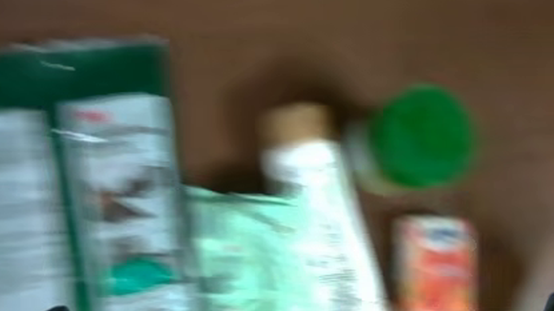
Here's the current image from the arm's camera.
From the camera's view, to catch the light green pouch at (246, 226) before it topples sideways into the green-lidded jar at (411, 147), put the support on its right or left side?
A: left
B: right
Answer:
B
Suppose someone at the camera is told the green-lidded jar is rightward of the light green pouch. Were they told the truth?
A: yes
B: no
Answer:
A
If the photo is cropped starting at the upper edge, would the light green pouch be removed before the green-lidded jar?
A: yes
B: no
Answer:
B
